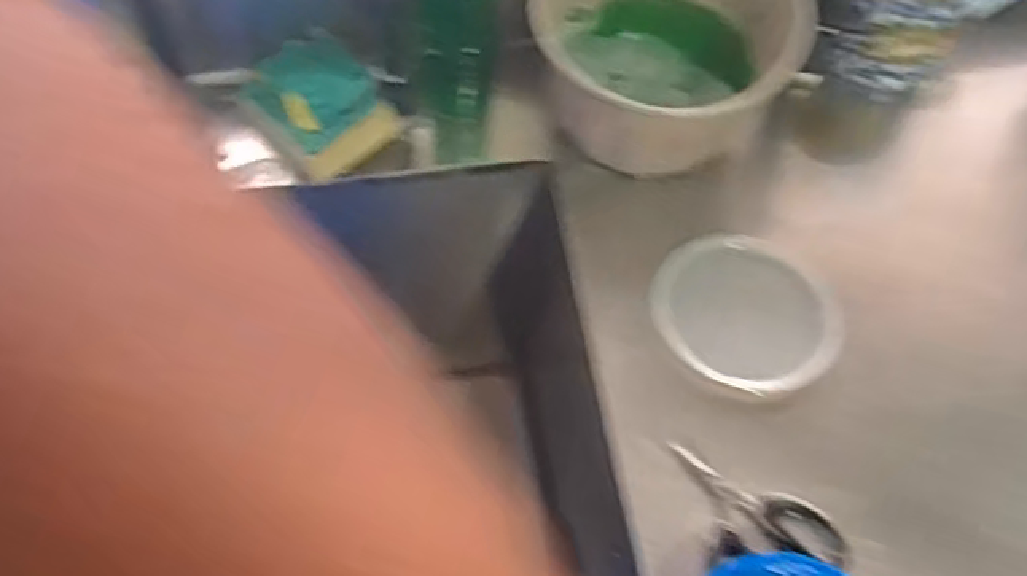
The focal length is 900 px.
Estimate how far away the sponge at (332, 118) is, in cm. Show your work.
Edge pixels: (278, 50), (365, 165)
Physical span ≈ 10.2 cm
Span in the image = √((365 - 278)² + (165 - 50)²) = 144 px
Distance = focal length × physical span / span in the image = 900 × 10.2 / 144 = 63.8 cm
